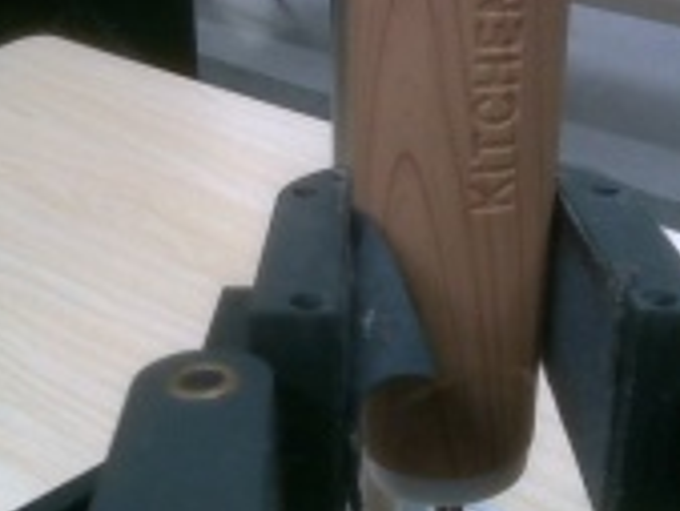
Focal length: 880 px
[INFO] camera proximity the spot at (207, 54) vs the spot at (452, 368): the spot at (452, 368)
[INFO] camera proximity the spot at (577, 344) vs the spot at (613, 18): the spot at (577, 344)
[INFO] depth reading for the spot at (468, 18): 8 cm
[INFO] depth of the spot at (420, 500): 10 cm
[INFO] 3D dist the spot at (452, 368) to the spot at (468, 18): 4 cm
